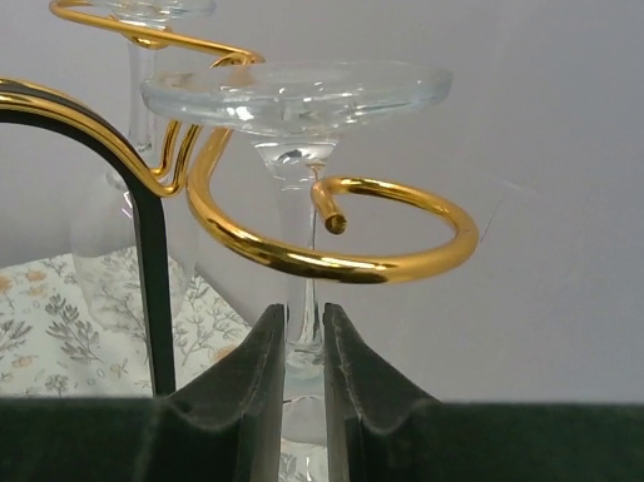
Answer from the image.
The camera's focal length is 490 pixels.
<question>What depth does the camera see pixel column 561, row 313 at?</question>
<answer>27 centimetres, roughly.</answer>
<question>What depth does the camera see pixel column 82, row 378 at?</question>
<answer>40 centimetres, roughly.</answer>
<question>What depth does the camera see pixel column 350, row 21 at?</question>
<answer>34 centimetres, roughly.</answer>
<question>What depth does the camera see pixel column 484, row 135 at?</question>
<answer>29 centimetres, roughly.</answer>
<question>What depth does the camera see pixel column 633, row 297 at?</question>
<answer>25 centimetres, roughly.</answer>
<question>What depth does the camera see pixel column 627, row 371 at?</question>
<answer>26 centimetres, roughly.</answer>
